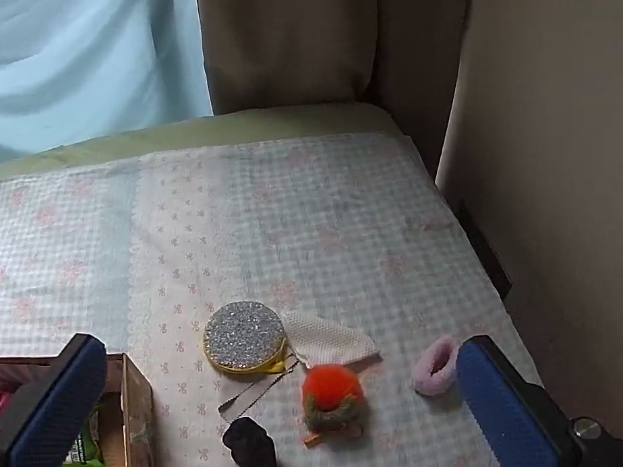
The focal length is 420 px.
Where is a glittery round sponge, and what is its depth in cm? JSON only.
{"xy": [243, 333], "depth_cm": 51.1}
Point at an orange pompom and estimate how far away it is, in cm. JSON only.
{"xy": [329, 383], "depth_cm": 42.2}
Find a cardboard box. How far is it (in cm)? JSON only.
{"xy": [127, 422], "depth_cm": 36.6}
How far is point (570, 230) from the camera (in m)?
0.532
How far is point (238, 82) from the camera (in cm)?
86.1
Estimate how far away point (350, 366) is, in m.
0.485
